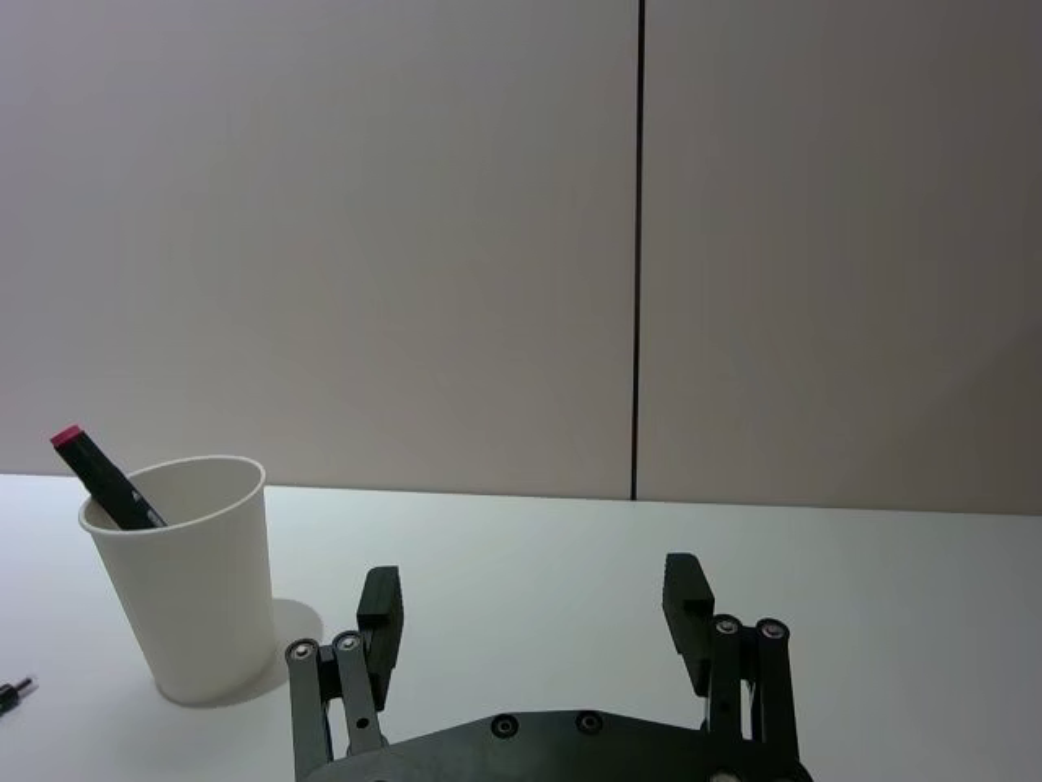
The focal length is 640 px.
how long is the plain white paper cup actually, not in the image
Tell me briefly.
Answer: It's 12.9 centimeters long.
